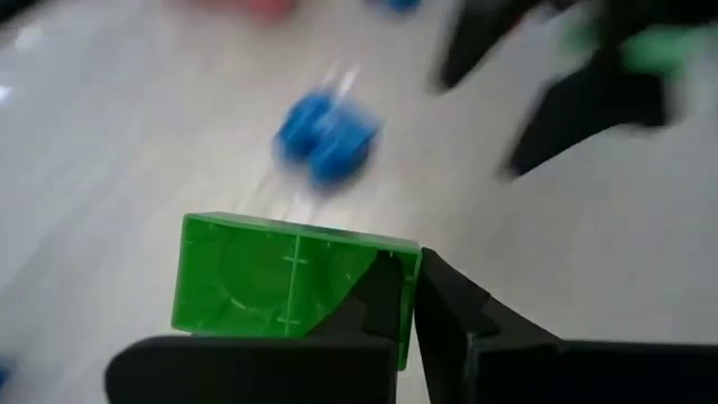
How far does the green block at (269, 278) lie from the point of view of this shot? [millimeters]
About 102 millimeters from the camera.
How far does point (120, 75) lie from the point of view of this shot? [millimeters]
About 309 millimeters from the camera.
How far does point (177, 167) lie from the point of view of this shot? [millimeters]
About 272 millimeters from the camera.
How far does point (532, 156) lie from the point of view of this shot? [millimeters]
About 202 millimeters from the camera.
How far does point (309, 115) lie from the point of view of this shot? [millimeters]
About 275 millimeters from the camera.
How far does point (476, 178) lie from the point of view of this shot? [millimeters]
About 312 millimeters from the camera.
